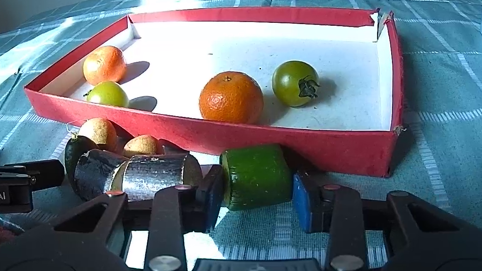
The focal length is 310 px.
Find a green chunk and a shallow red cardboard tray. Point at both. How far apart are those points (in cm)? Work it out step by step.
Green chunk: at (258, 174), depth ~ 14.6 cm
Shallow red cardboard tray: at (337, 150), depth ~ 16.0 cm
Difference in the image plane ~ 4.3 cm
Depth difference = 16.0 - 14.6 = 1.4 cm
Straight-line distance = sqrt(difference in the image plane**2 + depth difference**2) = sqrt(4.3**2 + 1.4**2) = 4.5 cm
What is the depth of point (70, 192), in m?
0.17
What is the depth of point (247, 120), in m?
0.20
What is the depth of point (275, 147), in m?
0.16
